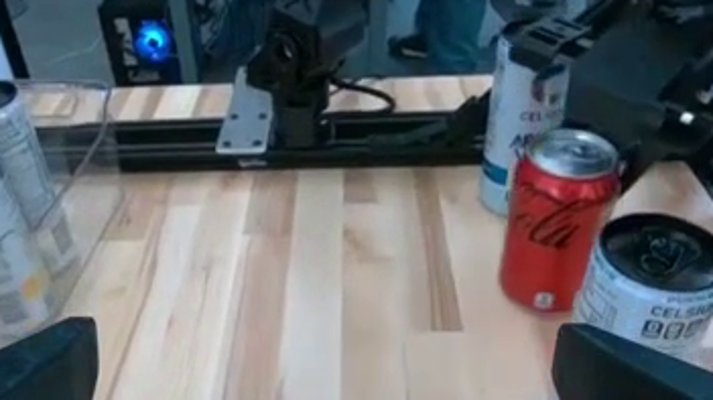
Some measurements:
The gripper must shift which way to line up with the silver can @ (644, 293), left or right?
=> Right
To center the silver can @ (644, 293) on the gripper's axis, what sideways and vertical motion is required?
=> 154 mm right; 65 mm down
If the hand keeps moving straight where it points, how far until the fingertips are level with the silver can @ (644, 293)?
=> 167 mm
